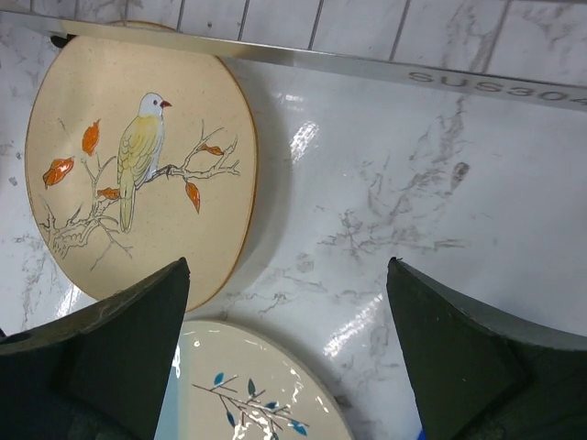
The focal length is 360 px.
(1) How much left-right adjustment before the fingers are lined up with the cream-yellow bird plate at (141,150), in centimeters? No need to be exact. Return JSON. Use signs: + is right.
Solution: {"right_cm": -11}
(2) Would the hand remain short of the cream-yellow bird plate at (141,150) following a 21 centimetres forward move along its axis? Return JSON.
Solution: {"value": false}
